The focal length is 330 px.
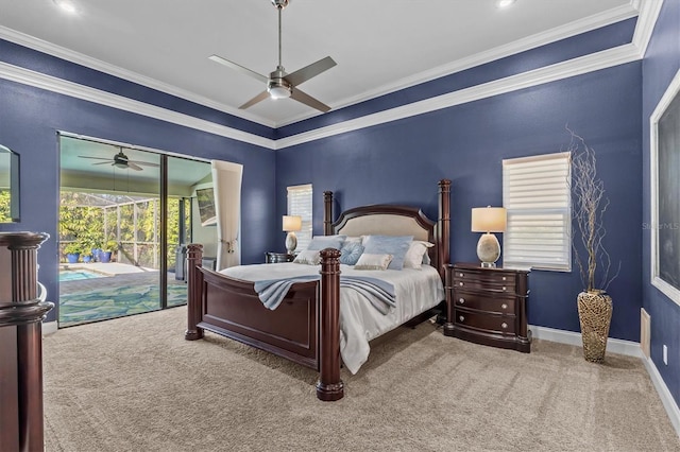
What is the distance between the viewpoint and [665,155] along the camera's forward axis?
233cm

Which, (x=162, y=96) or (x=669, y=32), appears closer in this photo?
(x=669, y=32)

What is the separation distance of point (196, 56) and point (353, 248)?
307 cm

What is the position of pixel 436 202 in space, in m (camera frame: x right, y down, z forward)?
(1.29, -0.32, 4.40)

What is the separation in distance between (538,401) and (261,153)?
5551mm

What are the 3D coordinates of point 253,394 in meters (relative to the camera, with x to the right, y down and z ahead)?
(-0.63, 1.23, 2.40)

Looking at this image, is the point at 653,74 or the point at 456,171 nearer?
the point at 653,74

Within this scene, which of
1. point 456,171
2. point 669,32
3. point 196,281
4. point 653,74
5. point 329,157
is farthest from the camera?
point 329,157

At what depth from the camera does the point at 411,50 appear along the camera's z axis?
3.90 m

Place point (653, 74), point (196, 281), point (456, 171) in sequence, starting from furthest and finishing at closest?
point (456, 171) > point (196, 281) > point (653, 74)

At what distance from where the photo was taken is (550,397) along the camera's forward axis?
7.66 ft

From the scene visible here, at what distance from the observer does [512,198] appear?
3.79 meters

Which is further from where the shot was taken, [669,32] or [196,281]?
[196,281]

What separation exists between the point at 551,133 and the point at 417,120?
1.67 metres

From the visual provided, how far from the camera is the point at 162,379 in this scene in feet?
8.63

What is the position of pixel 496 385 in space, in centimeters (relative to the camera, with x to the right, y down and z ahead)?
(119, 122, 251)

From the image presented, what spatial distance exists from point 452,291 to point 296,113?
405 centimetres

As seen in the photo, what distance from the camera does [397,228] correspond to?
15.0ft

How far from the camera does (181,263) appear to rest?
5.22m

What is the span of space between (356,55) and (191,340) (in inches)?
149

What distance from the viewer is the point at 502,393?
240 cm

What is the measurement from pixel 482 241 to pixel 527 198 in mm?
714

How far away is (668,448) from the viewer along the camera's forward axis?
1.82m
